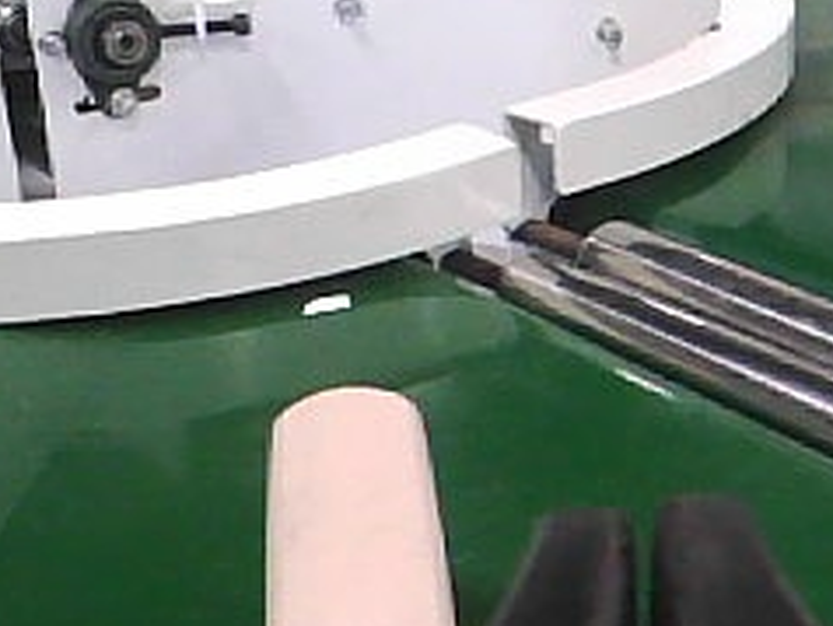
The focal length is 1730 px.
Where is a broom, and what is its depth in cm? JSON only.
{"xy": [358, 589], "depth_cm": 35.2}
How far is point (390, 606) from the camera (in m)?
0.35
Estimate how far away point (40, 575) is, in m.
0.47
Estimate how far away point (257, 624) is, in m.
0.45
